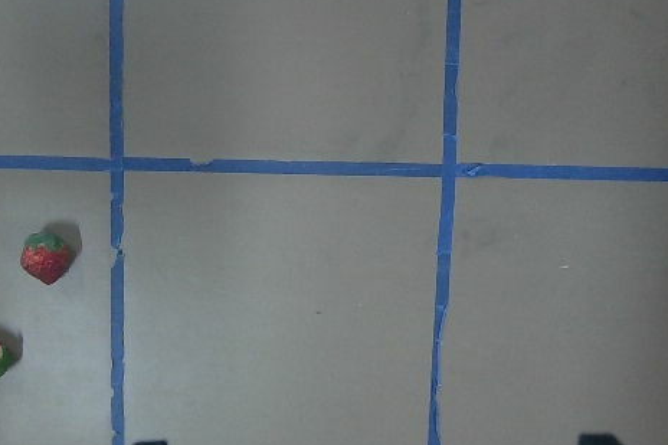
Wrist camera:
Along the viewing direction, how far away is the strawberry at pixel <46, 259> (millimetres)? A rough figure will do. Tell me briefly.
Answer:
Around 468 mm.
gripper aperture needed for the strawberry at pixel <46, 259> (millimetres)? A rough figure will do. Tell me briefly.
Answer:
Best guess: 34 mm.
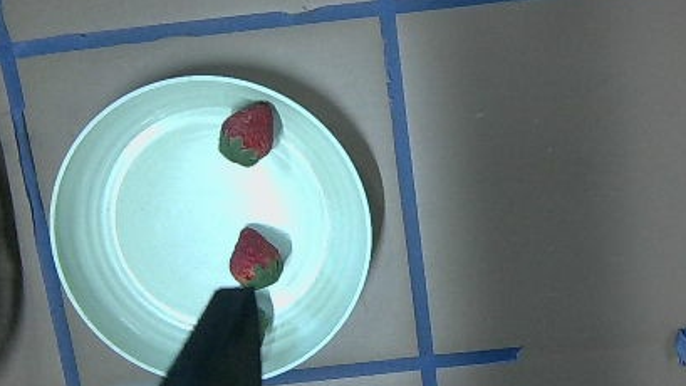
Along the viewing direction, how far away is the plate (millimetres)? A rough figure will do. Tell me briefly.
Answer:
Around 495 mm.
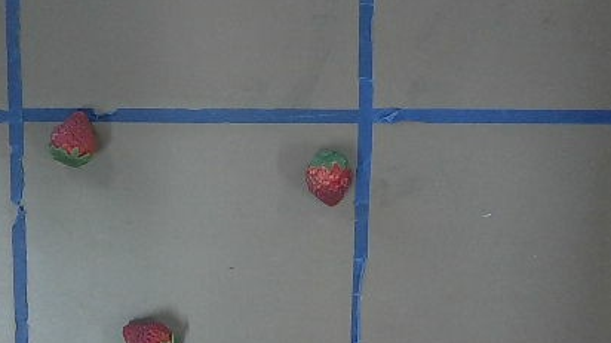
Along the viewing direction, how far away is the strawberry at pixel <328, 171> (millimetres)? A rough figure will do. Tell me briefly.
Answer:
Around 453 mm.
